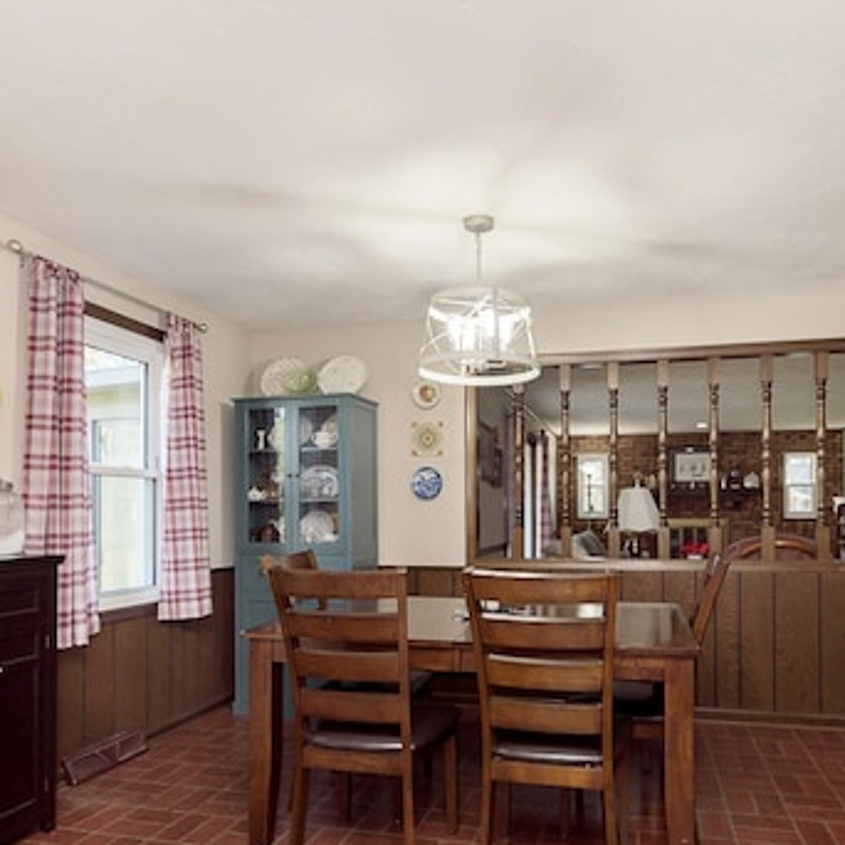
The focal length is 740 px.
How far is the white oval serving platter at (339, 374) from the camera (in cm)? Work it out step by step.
Opposite edges: (315, 374), (369, 374)
Actual span ≈ 33.3 cm
Apparent span = 369 − 315 = 54 px
Depth = focal length × actual span / apparent span = 740 × 33.3 / 54 = 456.3 cm
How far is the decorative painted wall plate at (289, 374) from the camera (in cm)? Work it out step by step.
Opposite edges: (258, 376), (315, 376)
Actual span ≈ 35.9 cm
Apparent span = 315 − 258 = 57 px
Depth = focal length × actual span / apparent span = 740 × 35.9 / 57 = 466.1 cm
